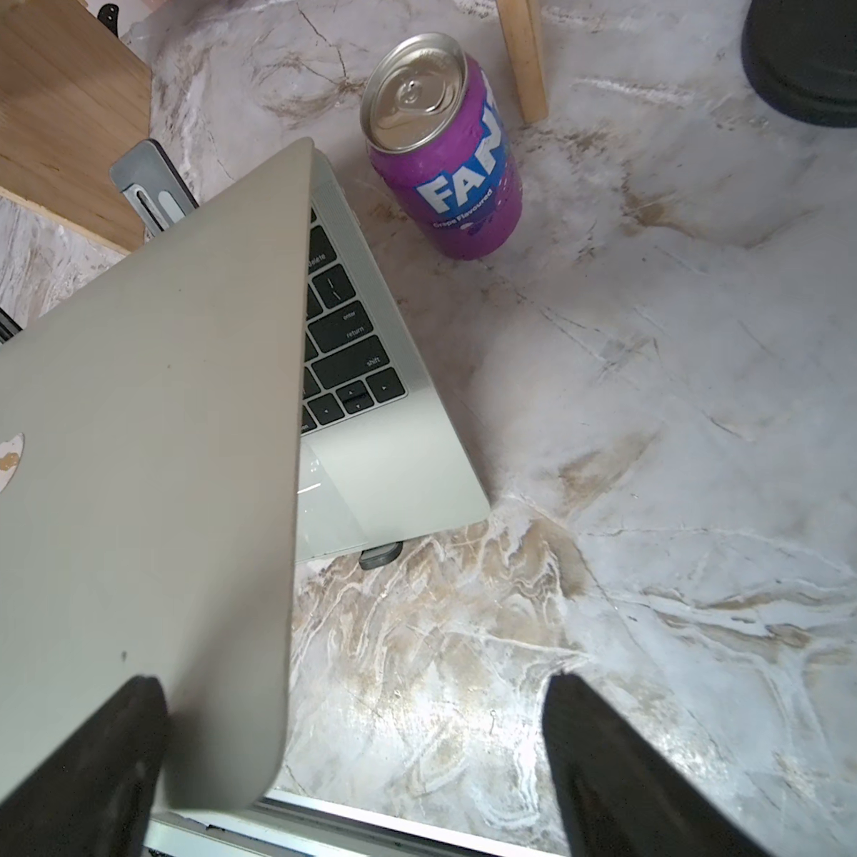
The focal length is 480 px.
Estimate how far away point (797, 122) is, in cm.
25.1
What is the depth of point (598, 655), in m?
0.27
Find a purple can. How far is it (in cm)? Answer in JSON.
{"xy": [427, 117], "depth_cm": 22.1}
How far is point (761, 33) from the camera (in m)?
0.25
